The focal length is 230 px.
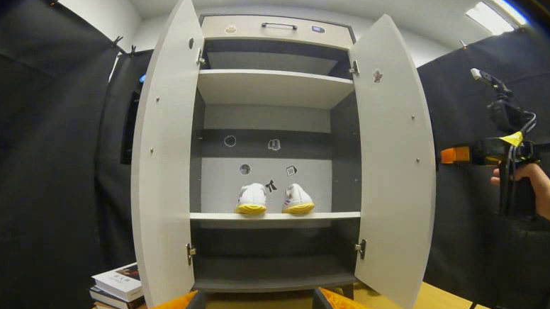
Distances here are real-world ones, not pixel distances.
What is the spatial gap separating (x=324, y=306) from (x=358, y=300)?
1.992 feet

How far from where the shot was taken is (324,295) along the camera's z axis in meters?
0.120

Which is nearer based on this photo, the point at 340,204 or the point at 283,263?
the point at 283,263

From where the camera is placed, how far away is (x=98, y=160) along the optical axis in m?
0.818

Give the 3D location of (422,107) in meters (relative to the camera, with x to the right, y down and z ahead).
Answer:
(0.284, -0.119, 0.369)

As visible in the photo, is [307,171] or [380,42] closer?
[380,42]

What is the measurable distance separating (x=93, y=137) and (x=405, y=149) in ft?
3.845

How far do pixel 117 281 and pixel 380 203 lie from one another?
769 millimetres

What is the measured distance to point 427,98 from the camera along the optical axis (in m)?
1.140

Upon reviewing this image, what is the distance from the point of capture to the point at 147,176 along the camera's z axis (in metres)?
0.297

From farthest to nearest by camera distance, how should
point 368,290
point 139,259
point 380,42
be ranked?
point 368,290, point 380,42, point 139,259

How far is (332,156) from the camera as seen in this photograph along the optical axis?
2.770 ft

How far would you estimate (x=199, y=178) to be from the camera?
75.6 centimetres

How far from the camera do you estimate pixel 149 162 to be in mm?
304

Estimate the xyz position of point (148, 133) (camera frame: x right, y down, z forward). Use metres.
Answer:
(-0.187, -0.043, 0.303)

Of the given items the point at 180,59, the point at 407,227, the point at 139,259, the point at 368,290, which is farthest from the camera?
the point at 368,290

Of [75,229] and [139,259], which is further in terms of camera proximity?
[75,229]

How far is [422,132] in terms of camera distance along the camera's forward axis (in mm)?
368

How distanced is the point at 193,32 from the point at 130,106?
33.2cm

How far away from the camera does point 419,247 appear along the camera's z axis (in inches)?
12.74

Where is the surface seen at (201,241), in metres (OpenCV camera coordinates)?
(-0.255, 0.332, 0.696)

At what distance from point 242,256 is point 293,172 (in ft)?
1.286

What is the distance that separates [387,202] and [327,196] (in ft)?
1.298
